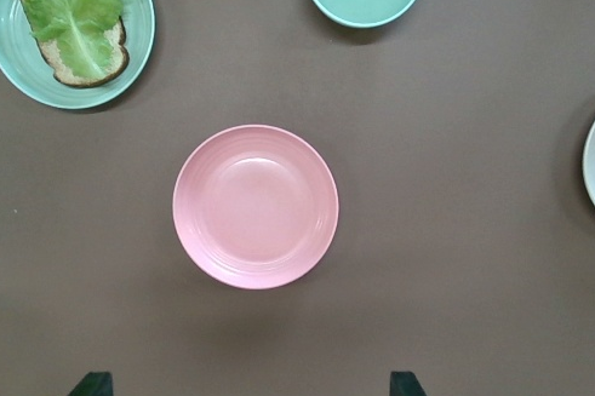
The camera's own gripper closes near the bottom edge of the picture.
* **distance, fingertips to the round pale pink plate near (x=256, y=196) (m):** 0.422
